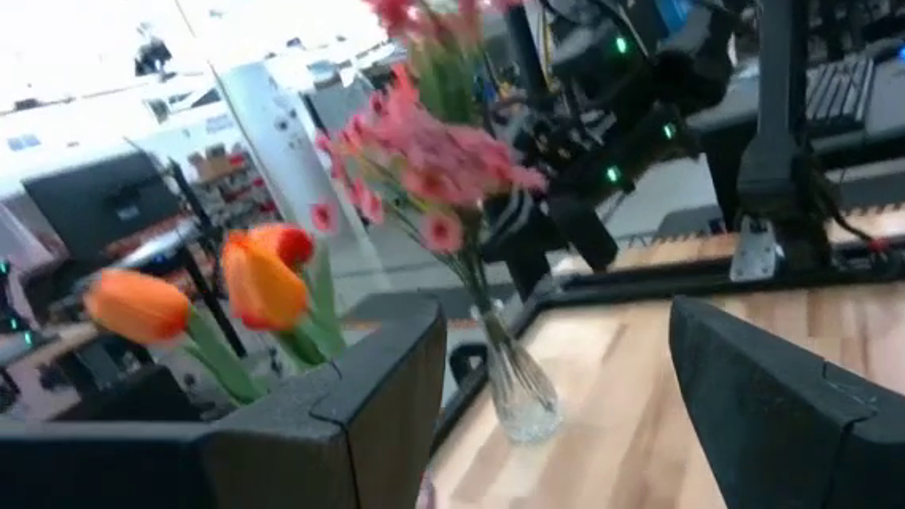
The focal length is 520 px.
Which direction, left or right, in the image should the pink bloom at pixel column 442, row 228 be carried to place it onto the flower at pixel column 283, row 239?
left

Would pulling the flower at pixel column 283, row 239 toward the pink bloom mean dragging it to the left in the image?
no

